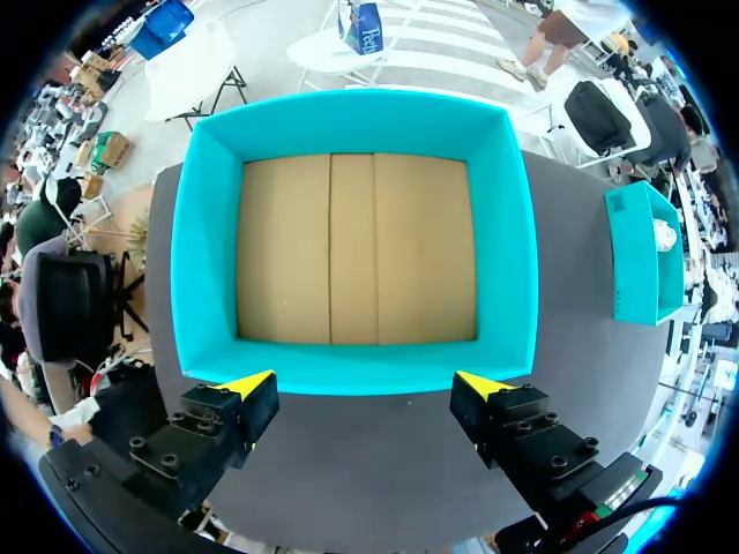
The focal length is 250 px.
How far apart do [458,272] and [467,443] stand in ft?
1.008

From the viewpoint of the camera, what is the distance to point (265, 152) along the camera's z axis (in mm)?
307

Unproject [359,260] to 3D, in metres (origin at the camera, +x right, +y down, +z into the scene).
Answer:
(-0.010, -0.031, 0.332)

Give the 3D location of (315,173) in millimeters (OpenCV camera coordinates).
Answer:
(-75, -161, 329)

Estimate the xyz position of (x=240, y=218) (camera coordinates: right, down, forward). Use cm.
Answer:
(-19.3, -9.8, 32.9)

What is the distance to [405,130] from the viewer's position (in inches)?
10.50

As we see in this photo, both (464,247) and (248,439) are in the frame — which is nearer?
(248,439)

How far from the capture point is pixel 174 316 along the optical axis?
7.68 inches

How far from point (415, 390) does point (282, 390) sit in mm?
121

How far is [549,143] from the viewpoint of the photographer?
3.662 ft

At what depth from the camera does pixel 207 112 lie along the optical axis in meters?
1.084

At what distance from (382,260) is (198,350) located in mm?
265

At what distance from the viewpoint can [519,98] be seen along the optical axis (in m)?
1.116

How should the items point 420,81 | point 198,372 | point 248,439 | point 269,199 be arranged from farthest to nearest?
point 420,81 → point 269,199 → point 198,372 → point 248,439

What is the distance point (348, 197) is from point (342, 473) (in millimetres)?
465

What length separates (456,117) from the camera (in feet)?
0.733

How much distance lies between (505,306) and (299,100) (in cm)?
32.9

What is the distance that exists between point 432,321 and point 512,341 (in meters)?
0.122

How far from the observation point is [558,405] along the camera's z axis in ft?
1.132

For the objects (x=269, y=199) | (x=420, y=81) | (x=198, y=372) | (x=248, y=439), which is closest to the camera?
(x=248, y=439)

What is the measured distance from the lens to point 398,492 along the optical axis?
34.2 centimetres

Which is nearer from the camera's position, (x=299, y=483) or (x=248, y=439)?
(x=248, y=439)

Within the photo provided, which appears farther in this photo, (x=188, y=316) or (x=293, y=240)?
(x=293, y=240)
